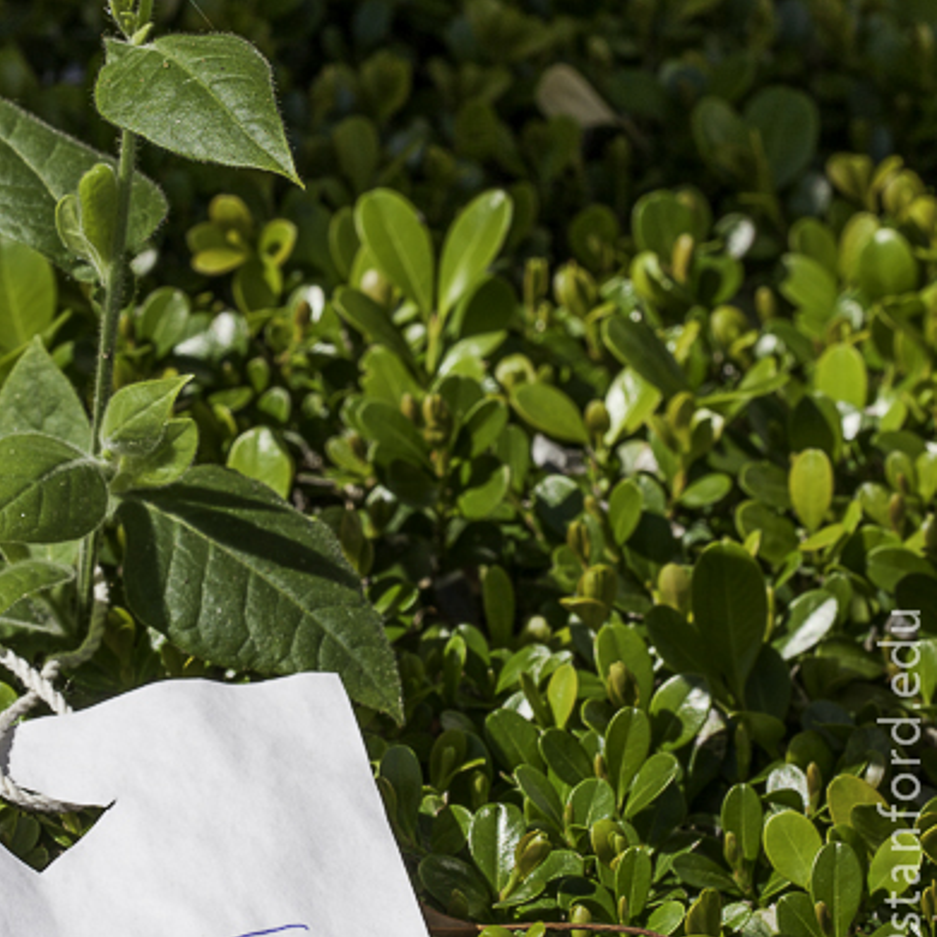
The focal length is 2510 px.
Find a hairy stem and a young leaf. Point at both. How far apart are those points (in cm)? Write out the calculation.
Hairy stem: pixel (121, 227), depth ≈ 44.5 cm
Young leaf: pixel (253, 585), depth ≈ 46.1 cm
Difference in the image plane ≈ 6.9 cm
Depth difference = 46.1 - 44.5 = 1.6 cm
Straight-line distance = sqrt(difference in the image plane^2 + depth difference^2) = sqrt(6.9^2 + 1.6^2) = 7.1 cm
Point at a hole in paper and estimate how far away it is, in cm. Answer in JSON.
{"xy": [34, 830], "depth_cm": 44.5}
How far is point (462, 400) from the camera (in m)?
0.521
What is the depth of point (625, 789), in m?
0.462
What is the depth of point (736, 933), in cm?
44.9
